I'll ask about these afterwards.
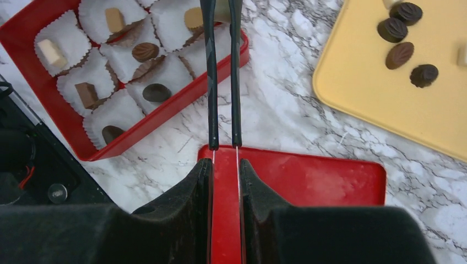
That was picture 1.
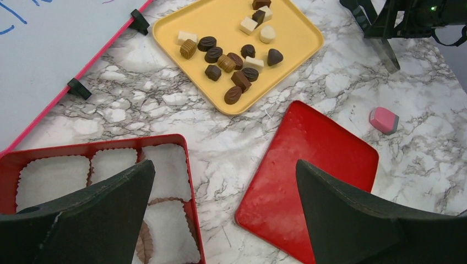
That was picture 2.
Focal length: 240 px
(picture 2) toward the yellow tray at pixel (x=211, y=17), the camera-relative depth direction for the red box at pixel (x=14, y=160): farther
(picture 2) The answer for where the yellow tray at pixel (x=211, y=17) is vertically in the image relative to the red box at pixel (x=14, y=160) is up.
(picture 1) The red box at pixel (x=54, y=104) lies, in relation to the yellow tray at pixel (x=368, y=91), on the left side of it in the image.
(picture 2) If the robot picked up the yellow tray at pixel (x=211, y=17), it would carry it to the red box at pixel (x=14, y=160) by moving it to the left in the frame.
